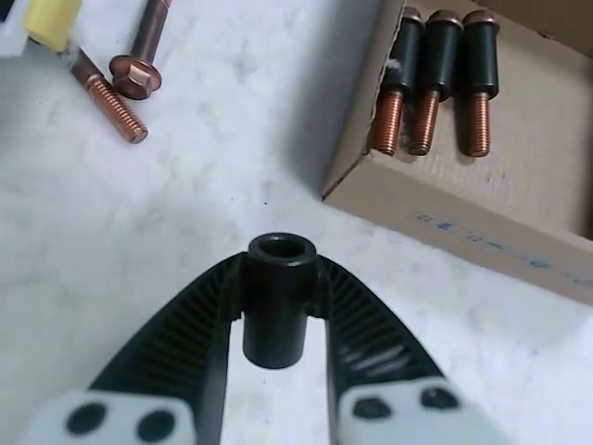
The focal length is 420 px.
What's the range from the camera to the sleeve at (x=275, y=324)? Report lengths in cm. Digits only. 12.4
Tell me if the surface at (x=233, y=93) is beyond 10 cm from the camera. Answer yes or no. yes
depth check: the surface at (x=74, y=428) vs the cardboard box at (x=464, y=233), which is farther cardboard box at (x=464, y=233)
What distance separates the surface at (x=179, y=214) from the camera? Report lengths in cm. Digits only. 17.4
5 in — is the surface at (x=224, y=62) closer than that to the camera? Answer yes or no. no
